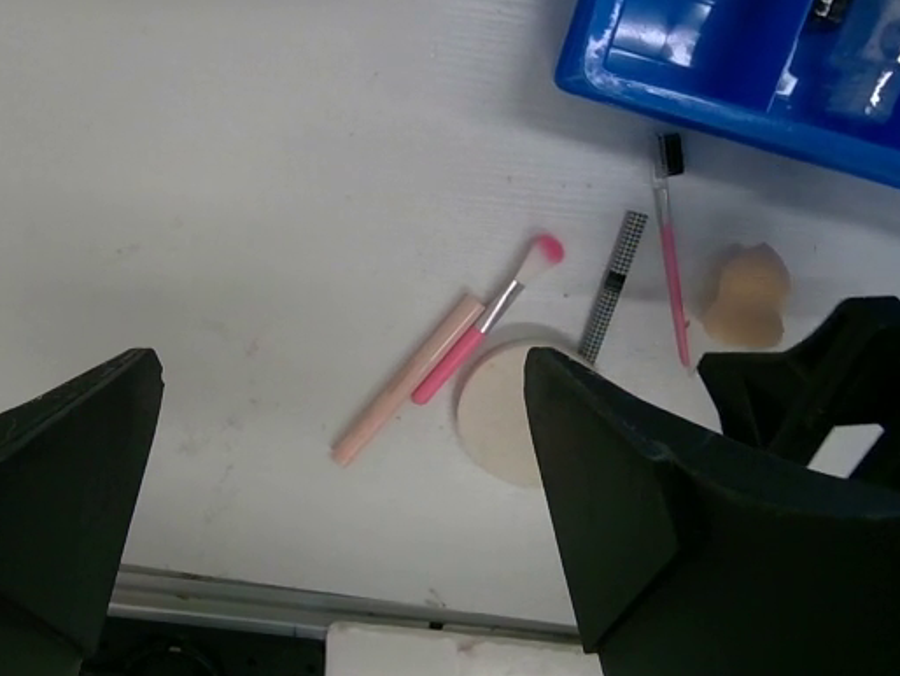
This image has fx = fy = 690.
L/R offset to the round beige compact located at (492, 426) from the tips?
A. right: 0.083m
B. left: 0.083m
A
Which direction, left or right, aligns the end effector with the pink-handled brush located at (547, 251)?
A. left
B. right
B
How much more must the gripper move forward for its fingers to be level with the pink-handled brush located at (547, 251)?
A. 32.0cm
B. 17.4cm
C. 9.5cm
B
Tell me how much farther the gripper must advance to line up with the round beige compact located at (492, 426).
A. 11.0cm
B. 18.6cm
A
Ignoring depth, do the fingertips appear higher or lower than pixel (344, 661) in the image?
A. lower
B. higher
B
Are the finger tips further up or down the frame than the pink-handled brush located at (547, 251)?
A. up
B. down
B
